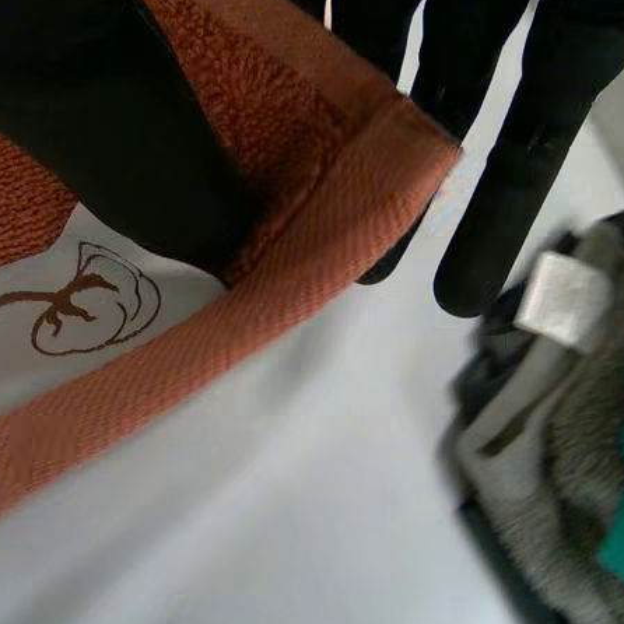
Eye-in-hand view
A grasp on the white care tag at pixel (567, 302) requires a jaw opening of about 35 millimetres.
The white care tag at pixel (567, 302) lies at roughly 250 millimetres from the camera.
